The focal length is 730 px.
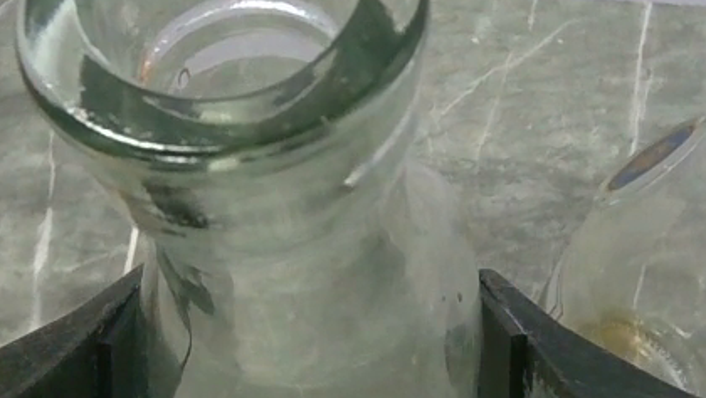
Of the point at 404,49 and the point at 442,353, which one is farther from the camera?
the point at 442,353

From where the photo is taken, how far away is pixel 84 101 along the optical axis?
0.080 meters

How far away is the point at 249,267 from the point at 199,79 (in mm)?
26

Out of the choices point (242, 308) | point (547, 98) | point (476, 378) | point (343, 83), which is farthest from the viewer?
point (547, 98)

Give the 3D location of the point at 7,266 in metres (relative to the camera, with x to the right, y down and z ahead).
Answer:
(-0.151, 0.029, 0.318)

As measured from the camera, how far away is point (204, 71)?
0.099 metres

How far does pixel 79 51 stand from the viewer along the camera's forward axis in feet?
0.272

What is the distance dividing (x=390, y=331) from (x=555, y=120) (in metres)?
0.290

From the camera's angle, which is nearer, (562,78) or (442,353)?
(442,353)

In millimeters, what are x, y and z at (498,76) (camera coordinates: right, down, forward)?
(79, -67, 397)

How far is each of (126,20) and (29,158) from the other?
0.937 feet

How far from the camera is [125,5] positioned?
93mm

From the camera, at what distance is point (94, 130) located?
0.079 m

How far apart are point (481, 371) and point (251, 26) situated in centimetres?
7.3

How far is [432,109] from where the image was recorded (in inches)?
15.00

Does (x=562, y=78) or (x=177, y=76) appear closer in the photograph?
(x=177, y=76)

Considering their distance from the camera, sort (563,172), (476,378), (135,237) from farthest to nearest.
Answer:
(563,172)
(135,237)
(476,378)

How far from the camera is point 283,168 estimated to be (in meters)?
0.081

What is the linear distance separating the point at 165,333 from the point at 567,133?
11.81 inches

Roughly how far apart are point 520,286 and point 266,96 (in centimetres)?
26.9

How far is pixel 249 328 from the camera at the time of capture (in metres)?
0.109

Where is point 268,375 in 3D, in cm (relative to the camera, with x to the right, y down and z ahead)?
(-1.3, 2.8, 11.6)

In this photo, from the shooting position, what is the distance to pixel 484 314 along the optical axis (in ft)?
0.425
